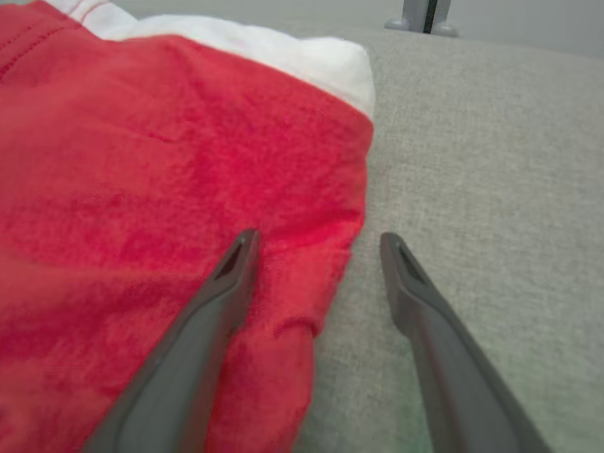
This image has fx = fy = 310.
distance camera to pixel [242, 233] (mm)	101
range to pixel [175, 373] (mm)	62
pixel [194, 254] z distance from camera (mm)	101
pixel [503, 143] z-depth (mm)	134
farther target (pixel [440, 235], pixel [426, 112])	pixel [426, 112]
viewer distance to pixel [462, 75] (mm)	169
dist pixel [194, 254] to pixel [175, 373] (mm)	45
